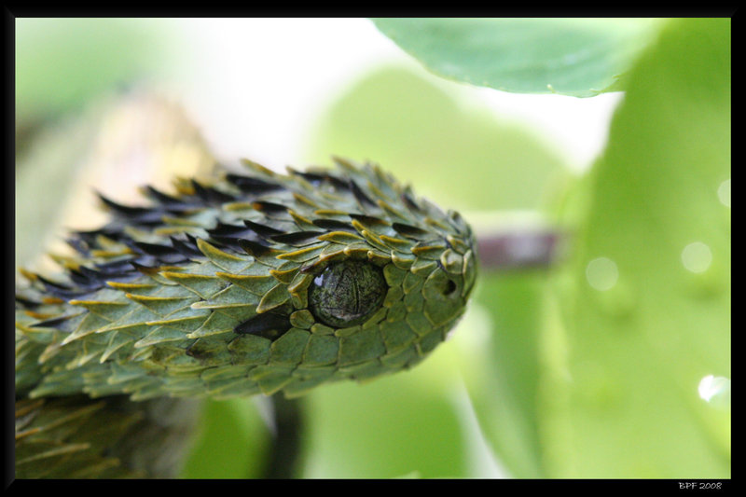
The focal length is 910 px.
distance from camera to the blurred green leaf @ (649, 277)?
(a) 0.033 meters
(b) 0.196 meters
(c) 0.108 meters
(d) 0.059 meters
d
